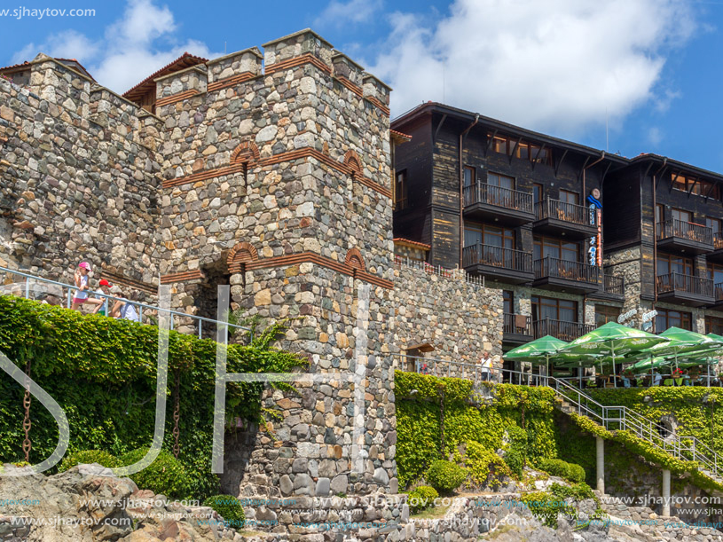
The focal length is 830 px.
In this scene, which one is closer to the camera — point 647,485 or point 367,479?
point 367,479

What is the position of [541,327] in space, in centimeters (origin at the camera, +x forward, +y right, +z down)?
(3587, 783, 247)

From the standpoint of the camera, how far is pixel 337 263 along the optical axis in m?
17.3

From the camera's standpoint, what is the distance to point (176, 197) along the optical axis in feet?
62.0

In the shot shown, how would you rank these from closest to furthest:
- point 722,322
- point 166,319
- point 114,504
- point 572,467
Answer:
point 114,504 < point 166,319 < point 572,467 < point 722,322

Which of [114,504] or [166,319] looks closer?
[114,504]

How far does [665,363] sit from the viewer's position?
31.4 meters

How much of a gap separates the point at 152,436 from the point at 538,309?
996 inches

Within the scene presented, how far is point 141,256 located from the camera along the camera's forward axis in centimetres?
1857

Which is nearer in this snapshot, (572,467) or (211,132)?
(211,132)

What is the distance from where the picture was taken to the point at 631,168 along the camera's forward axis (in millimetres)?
41235

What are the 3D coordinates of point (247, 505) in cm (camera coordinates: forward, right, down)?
(1602, -221, 453)

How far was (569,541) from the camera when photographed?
2227 centimetres

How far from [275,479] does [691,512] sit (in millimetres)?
16444

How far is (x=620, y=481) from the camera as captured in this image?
2688 cm

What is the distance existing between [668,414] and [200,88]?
18.8m

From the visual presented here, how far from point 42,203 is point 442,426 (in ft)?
37.9

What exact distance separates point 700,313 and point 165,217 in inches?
1273

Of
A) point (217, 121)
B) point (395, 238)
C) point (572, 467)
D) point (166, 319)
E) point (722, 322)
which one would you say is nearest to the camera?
point (166, 319)

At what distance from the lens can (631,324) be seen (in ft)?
132

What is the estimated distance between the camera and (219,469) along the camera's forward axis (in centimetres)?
1599

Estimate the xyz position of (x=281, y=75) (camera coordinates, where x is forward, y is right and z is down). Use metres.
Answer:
(17.57, -1.69, -4.14)

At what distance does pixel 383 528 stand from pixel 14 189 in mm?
10026
